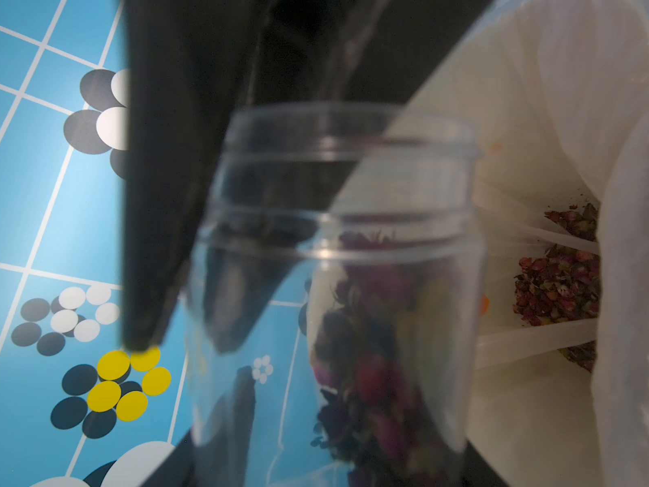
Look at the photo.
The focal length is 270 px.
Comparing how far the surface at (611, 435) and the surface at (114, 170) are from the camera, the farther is the surface at (114, 170).
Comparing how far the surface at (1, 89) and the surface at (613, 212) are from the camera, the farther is the surface at (1, 89).
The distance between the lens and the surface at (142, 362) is 0.376 m.
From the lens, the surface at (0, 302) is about 0.307 m away.
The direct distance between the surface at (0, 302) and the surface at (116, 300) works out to 0.107 m.
